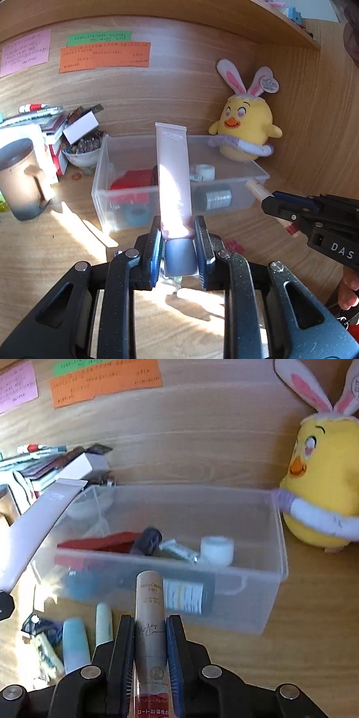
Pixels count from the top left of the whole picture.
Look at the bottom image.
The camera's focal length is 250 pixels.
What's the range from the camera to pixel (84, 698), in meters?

Relative to the camera, pixel (84, 698) sits at a depth of 0.059m.

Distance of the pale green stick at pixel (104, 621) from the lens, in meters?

In this image, the depth of the pale green stick at pixel (104, 621) is roughly 0.220m.

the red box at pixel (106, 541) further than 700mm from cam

No

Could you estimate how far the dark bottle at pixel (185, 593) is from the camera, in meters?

From the viewpoint of this photo, the dark bottle at pixel (185, 593) is 0.206m away.

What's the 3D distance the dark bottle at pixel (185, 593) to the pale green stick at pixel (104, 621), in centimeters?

Going straight from the dark bottle at pixel (185, 593) to the pale green stick at pixel (104, 621) covers 8.3cm.

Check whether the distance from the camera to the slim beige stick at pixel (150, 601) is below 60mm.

No

